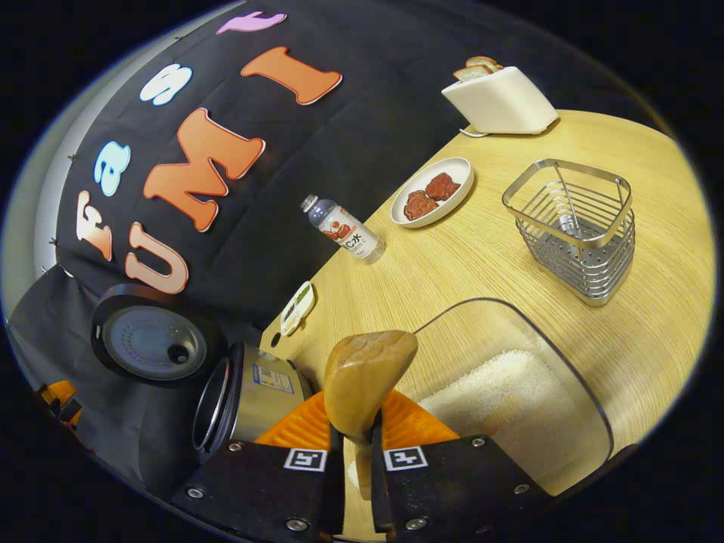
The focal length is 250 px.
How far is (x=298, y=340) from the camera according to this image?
0.560 m

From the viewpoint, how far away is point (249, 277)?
2.488ft

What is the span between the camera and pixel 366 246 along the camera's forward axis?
18.49 inches

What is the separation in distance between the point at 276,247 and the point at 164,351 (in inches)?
19.57

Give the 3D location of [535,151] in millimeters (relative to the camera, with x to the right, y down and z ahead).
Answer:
(297, -231, 283)

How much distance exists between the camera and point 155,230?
0.582 metres

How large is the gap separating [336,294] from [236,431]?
0.400 m

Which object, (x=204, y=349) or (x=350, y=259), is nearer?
(x=204, y=349)

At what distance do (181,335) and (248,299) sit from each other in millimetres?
512

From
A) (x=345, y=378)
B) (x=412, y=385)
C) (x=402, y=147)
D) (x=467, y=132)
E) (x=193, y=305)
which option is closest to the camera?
(x=345, y=378)

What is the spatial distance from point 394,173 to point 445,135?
224mm

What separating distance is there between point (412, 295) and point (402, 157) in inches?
20.01

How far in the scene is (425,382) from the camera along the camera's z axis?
0.755 ft

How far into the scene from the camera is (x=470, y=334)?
22.9 cm

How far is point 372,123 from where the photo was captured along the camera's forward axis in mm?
563

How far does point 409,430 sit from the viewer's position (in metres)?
0.084

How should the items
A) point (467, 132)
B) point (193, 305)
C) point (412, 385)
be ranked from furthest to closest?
point (193, 305) → point (467, 132) → point (412, 385)

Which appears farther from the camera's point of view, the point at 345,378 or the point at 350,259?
the point at 350,259

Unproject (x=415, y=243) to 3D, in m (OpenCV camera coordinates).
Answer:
(0.096, -0.055, 0.420)

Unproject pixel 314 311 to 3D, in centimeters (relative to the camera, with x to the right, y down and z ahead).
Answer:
(-11.7, 11.2, 58.8)

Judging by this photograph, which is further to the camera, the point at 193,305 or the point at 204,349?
the point at 193,305

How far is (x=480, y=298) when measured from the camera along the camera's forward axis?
0.248 metres

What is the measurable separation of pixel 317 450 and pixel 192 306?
3.117ft
